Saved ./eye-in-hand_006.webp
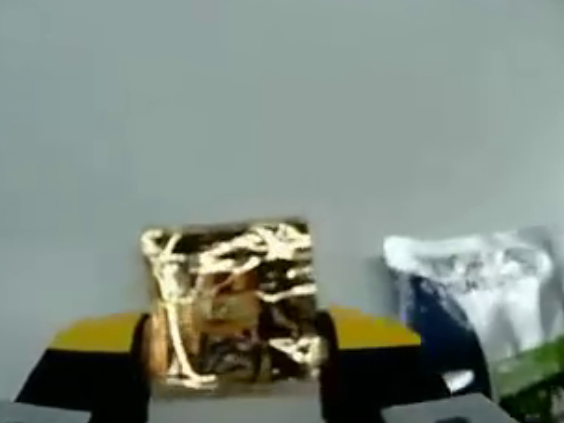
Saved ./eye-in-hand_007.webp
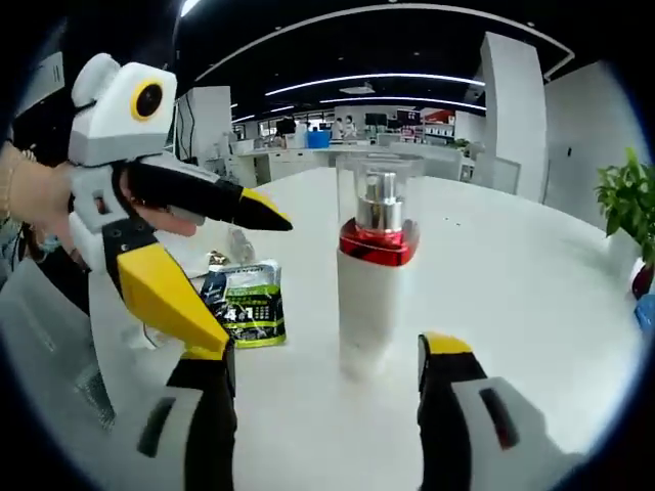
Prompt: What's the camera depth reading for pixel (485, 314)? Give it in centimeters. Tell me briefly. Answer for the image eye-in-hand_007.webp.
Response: About 19.2 centimetres.

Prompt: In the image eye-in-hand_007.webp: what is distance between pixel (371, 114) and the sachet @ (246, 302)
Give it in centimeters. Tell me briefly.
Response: Best guess: 555.5 centimetres.

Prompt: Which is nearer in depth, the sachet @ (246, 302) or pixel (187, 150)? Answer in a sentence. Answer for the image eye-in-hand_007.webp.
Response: That's the sachet @ (246, 302).

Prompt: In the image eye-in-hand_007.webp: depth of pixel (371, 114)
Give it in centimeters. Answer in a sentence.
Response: Its depth is about 452.5 centimetres.

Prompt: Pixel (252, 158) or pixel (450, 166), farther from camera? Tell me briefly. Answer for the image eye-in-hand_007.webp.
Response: Pixel (252, 158), by depth.

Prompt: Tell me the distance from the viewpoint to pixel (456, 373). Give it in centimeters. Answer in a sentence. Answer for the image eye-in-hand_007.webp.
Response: Its depth is about 5.7 centimetres.

